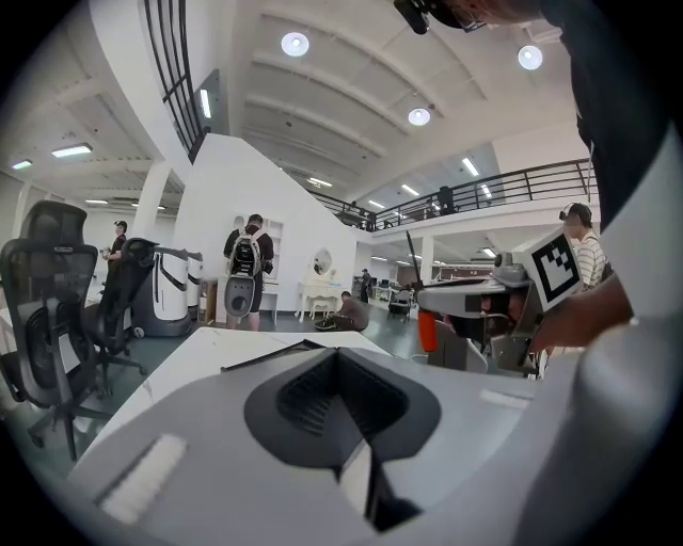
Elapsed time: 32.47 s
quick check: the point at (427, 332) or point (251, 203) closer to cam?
The nearer to the camera, of the point at (427, 332) and point (251, 203), is the point at (427, 332).
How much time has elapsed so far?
32.47 seconds
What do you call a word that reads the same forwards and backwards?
It's called a palindrome.
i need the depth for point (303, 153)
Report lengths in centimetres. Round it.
Along the camera's viewing axis, point (303, 153) is 499 cm out.
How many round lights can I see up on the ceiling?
There are three round lights on the ceiling.
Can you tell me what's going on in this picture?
A wide fisheye view from a gripper over a white table shows a large, bright indoor space with several people, black office chairs and an upper level with black railings.
